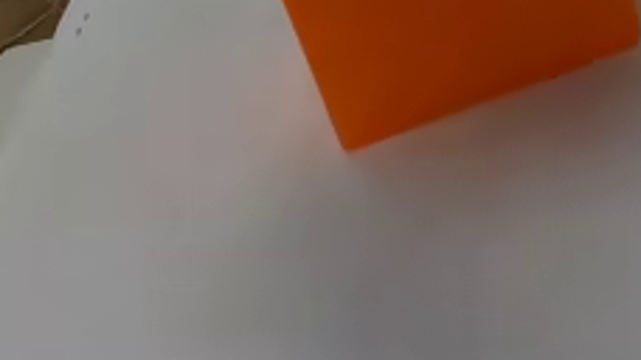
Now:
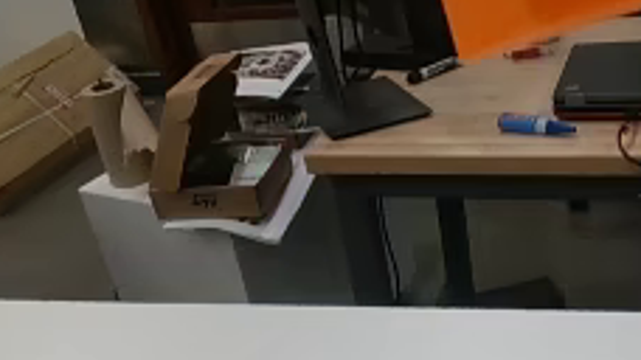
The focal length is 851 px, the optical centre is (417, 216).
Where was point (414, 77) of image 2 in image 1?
out of view
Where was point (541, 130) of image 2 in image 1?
out of view
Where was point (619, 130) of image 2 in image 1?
out of view
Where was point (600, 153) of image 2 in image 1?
out of view
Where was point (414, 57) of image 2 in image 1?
out of view
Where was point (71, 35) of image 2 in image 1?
out of view
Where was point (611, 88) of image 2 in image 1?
out of view
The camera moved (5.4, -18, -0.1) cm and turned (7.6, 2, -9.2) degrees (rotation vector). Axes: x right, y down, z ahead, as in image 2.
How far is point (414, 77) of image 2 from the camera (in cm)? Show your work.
Match in image 1: out of view, so can't triangulate
Depth by eye ≈ 140.2 cm
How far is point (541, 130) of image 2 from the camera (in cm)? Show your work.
Match in image 1: out of view, so can't triangulate
Depth by eye ≈ 114.9 cm
